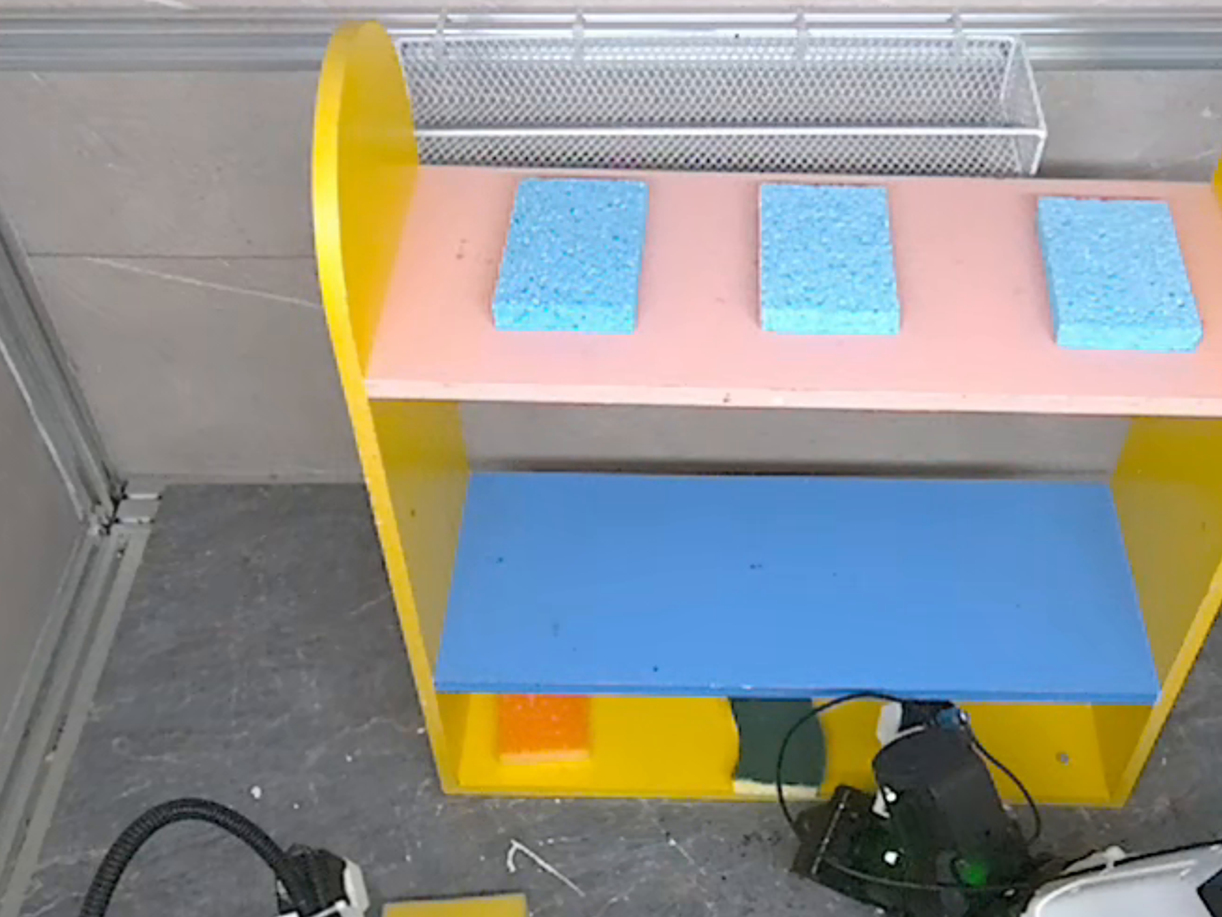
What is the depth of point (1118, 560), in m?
0.992
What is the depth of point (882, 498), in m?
1.033
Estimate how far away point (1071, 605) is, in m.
0.961
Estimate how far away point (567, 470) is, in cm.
123.4
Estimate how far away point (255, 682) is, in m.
1.093
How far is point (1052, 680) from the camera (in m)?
0.907
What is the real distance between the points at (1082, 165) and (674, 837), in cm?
58.7
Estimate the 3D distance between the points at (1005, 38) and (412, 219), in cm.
41.8
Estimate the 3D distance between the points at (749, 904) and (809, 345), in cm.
42.6
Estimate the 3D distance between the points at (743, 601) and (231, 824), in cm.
42.0
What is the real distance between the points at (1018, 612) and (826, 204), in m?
0.324
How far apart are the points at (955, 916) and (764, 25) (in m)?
0.591
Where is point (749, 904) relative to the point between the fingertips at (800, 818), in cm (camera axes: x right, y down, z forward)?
-3.8, 5.7, -2.4
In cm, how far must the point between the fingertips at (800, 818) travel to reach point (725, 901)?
8.1
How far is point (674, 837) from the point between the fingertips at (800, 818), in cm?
9.4
